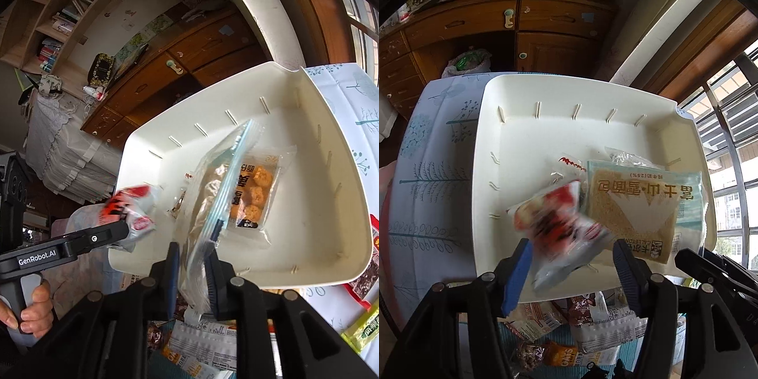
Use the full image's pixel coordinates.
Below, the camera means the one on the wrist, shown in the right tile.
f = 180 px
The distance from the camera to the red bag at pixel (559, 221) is 161 millimetres.
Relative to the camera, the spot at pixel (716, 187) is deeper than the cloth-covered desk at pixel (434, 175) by 1142 millimetres.
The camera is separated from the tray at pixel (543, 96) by 217 millimetres.
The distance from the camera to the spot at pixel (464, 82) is 251 millimetres.
